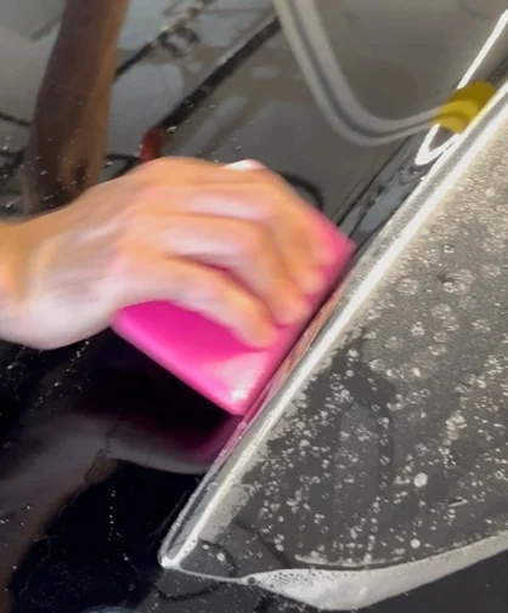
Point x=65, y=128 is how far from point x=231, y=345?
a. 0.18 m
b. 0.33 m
a
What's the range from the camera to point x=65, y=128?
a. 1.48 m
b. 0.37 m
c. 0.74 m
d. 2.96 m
c
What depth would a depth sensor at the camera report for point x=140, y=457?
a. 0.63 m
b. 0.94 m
a
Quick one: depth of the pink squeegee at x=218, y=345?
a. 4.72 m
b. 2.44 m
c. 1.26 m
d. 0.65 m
d
